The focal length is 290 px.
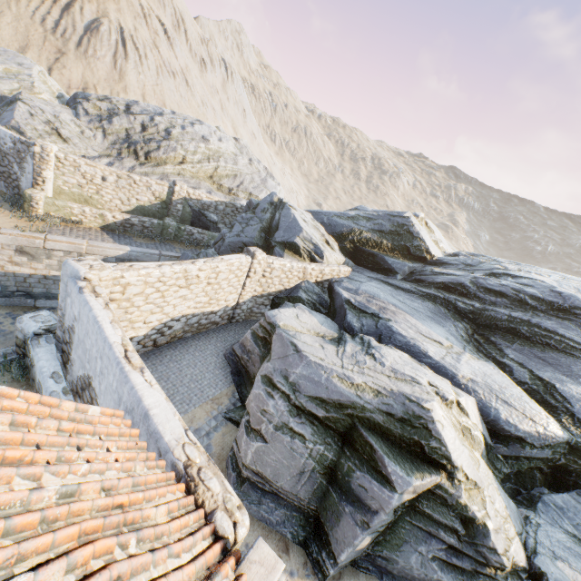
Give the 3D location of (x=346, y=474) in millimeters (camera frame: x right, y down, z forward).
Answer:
(1132, 3728, 5891)

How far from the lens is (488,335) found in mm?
11930

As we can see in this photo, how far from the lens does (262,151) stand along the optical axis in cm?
7875

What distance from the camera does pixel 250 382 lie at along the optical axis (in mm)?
9055

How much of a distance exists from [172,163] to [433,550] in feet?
77.4

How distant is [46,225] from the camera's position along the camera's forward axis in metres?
13.2

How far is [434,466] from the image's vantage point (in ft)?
19.6

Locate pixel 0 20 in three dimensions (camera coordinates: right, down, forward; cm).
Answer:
(-3351, -3120, 3356)

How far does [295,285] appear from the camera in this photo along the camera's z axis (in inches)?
529

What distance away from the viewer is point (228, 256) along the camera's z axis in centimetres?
1028

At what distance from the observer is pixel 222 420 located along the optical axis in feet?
26.1

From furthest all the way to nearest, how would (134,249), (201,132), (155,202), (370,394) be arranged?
(201,132)
(155,202)
(134,249)
(370,394)

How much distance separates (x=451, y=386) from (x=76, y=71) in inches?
2049

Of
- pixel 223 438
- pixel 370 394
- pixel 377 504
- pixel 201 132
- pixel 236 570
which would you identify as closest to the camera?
pixel 236 570

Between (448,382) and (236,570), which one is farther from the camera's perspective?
(448,382)

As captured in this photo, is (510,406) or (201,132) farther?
(201,132)

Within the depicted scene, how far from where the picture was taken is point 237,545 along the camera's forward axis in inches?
130

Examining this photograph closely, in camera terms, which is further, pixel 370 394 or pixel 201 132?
pixel 201 132

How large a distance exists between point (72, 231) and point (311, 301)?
11.8m

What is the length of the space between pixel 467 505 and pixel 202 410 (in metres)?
6.45

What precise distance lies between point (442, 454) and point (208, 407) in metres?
5.84

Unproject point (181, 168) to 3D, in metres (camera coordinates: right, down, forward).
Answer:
(-7.92, -8.84, 21.03)

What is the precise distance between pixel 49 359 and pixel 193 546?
597cm
